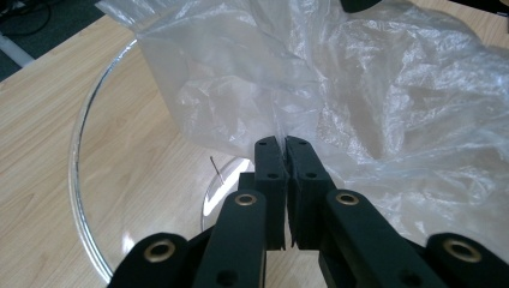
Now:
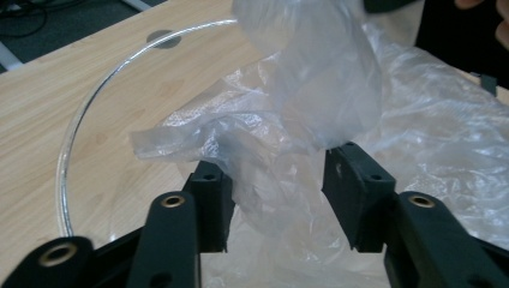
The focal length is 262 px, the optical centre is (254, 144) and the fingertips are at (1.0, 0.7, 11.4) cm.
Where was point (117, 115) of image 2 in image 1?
[132, 98]
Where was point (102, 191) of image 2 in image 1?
[128, 171]
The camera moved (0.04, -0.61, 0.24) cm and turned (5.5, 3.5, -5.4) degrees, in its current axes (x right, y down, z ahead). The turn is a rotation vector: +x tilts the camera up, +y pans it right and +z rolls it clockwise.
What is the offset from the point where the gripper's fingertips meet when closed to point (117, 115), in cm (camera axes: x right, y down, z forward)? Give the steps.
In image 1: (132, 98)
Lens distortion: small
Corrected for the turn = (132, 98) rotated by (-5.5, -3.5, 5.4) degrees = (118, 110)
Shift in y = 110 - 115 = -5 px, too small to triangulate
Depth by eye ~ 30.3 cm
Right of the camera ~ -16.1 cm
Down from the camera ~ -3.4 cm
From the fingertips = (right, down, depth) - fingertips = (-16.1, -3.4, 30.3) - (1.0, 0.7, 11.4) = (-17.1, -4.1, 18.9) cm
Between the fingers? no
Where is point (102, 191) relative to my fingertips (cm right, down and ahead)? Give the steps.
In image 1: (128, 171)
Lens distortion: small
Corrected for the turn = (128, 171) rotated by (-5.5, -3.5, 5.4) degrees = (103, 185)
Shift in y = 185 - 191 = -6 px, too small to triangulate
Depth by eye ~ 24.9 cm
Right of the camera ~ -14.6 cm
Down from the camera ~ 4.5 cm
From the fingertips = (right, down, depth) - fingertips = (-14.6, 4.5, 24.9) - (1.0, 0.7, 11.4) = (-15.6, 3.8, 13.5) cm
Between the fingers? no
